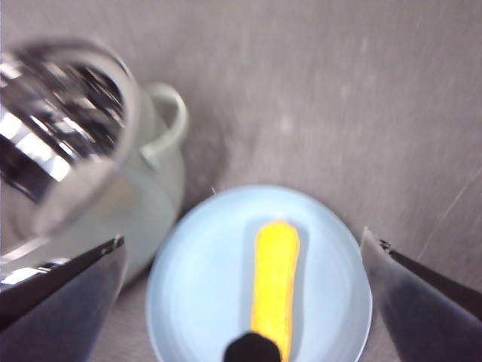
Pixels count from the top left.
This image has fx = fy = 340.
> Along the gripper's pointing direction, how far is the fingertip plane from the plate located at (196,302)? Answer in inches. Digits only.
5.7
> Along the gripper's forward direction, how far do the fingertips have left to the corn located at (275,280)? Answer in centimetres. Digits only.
12.3
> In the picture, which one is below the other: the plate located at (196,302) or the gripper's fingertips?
The plate located at (196,302).
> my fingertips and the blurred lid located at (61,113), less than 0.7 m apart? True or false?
True.
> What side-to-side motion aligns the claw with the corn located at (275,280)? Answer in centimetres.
right by 2.4
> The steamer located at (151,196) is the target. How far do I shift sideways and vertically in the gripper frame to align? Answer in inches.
left by 3.3, then down by 1.9
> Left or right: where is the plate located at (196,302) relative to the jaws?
left
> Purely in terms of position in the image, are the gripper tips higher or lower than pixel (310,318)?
Higher.
